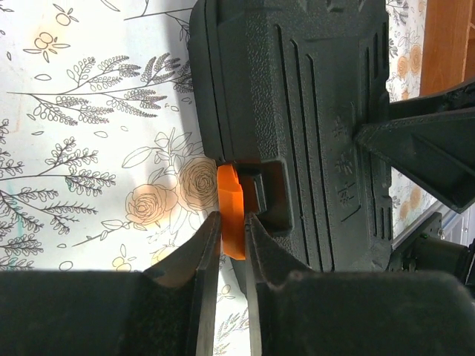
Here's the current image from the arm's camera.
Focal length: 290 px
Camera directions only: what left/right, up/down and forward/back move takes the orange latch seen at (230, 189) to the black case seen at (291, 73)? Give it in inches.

right: 1.2 inches, up: 2.4 inches, forward: 0.4 inches

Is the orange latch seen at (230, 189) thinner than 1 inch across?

yes

